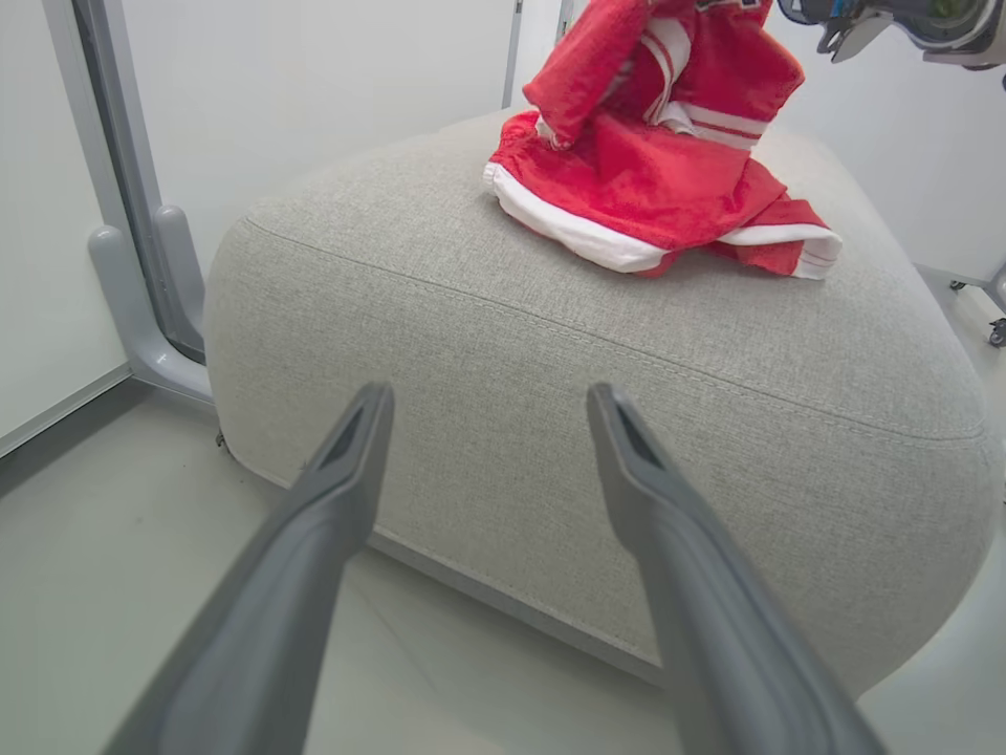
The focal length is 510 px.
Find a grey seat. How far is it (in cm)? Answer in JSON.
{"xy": [803, 386], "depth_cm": 26.7}
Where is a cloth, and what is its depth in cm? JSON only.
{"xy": [626, 174], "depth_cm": 31.4}
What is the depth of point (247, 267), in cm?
36.6
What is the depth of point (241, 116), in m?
0.65
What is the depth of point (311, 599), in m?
0.07
